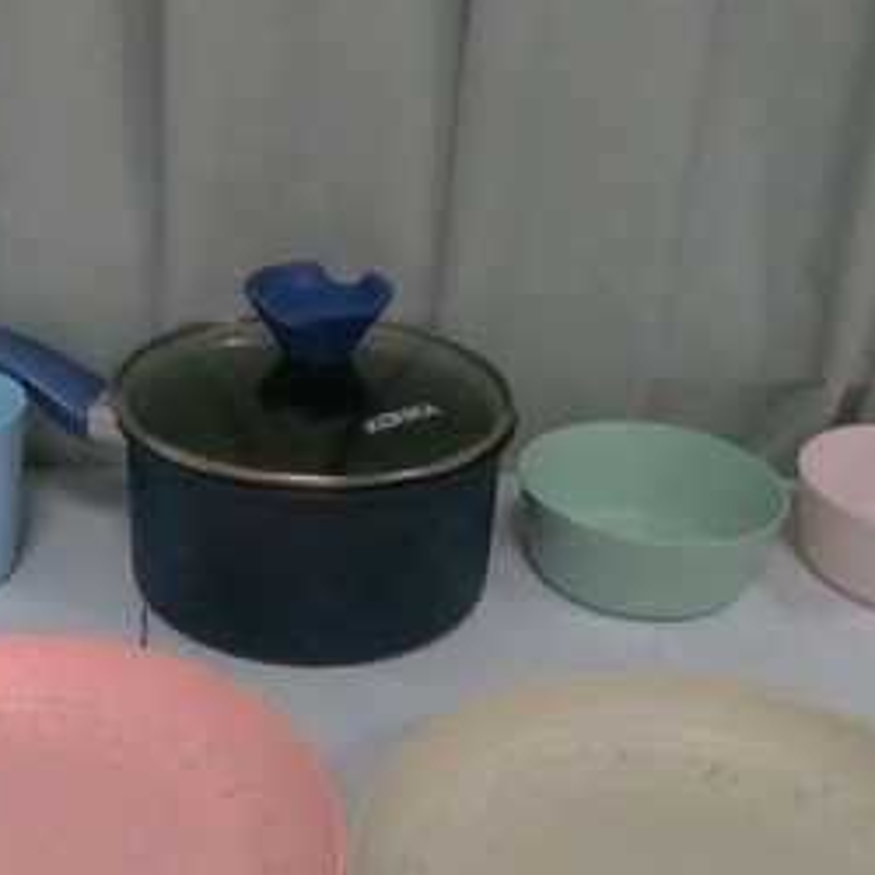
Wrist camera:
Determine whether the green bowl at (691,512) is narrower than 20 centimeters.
yes

